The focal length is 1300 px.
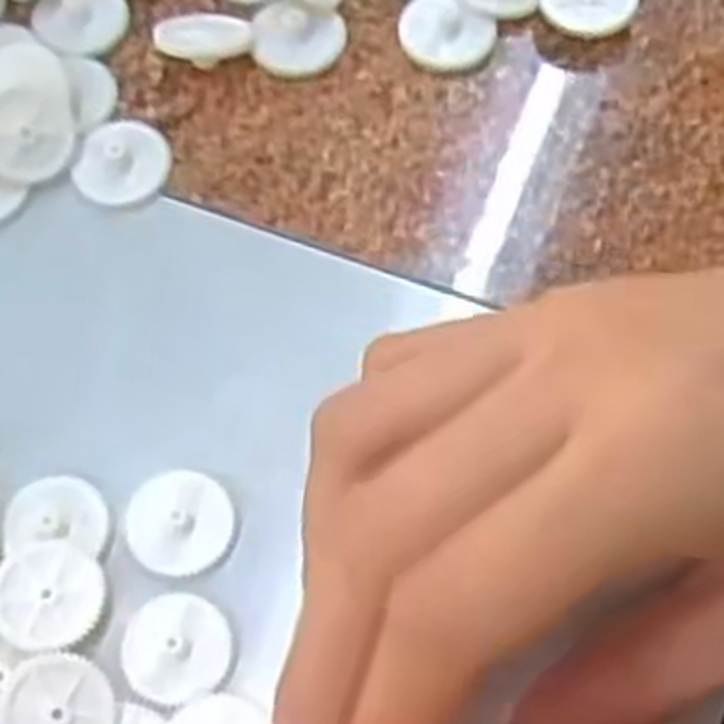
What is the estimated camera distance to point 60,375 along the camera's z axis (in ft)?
0.91

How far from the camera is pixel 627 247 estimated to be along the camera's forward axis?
0.926 feet

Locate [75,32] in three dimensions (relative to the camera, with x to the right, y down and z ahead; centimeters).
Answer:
(-6.6, -7.6, 30.3)

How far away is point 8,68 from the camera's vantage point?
28.9 centimetres

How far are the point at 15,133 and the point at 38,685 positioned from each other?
0.391 ft

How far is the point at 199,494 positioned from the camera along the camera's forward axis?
0.851 ft

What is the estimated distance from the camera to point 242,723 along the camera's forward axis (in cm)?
23.8

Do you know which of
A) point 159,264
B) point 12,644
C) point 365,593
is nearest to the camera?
point 365,593

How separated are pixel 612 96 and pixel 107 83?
4.54 inches

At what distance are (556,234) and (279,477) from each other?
80 mm

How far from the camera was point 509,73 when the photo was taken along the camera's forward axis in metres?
0.30

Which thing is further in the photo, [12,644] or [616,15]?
[616,15]

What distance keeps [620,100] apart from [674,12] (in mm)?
28

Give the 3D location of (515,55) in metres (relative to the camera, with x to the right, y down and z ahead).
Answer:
(0.036, -0.071, 0.305)

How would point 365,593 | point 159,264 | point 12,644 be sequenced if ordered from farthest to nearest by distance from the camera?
point 159,264, point 12,644, point 365,593

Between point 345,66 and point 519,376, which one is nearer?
point 519,376

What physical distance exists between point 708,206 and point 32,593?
16.4 cm

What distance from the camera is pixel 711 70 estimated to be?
301 mm

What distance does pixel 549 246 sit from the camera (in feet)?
0.93

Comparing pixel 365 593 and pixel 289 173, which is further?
pixel 289 173

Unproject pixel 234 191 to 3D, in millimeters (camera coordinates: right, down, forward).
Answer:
(-28, -38, 291)

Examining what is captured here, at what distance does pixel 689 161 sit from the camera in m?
0.29
